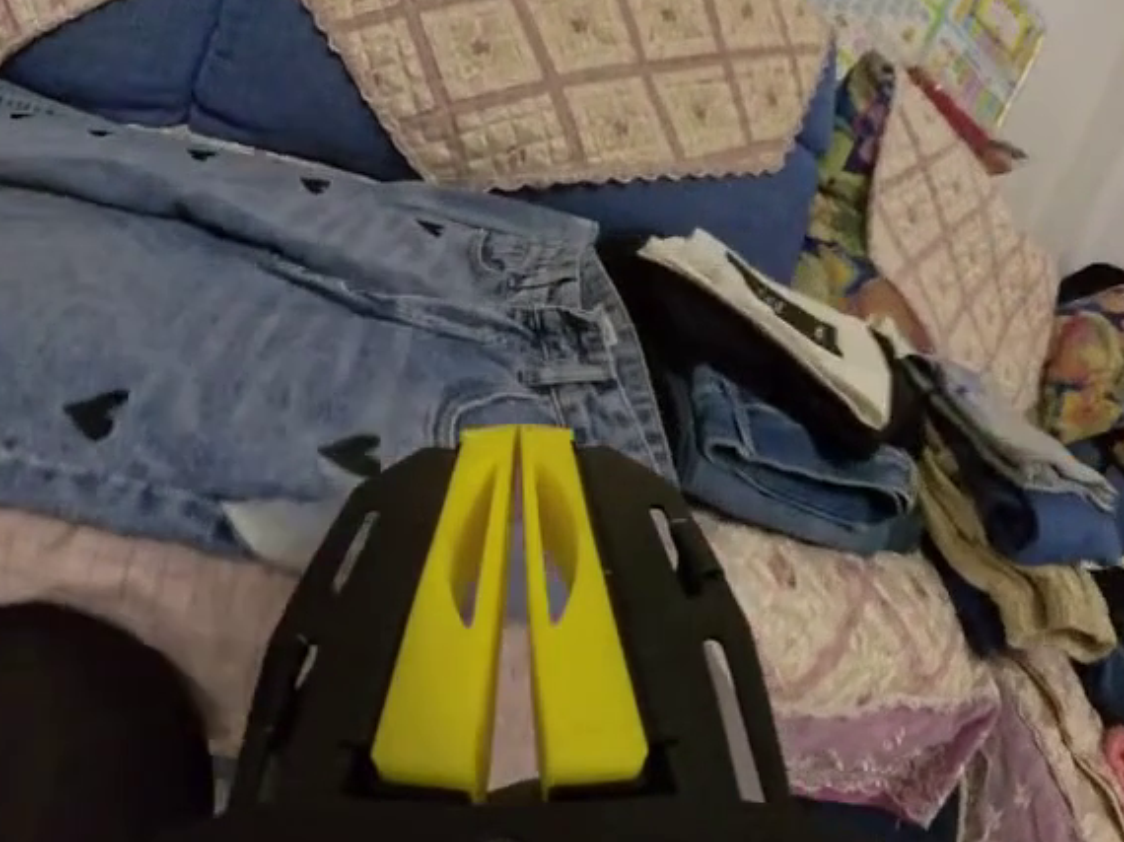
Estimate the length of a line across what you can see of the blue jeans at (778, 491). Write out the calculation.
Real span ≈ 11.6 cm
Edges: (763, 527), (805, 431)
Span in pixels = √((805 - 763)² + (527 - 431)²) = 105 px
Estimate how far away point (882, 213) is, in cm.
123.6
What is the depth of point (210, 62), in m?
0.802
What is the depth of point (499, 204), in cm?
92.1
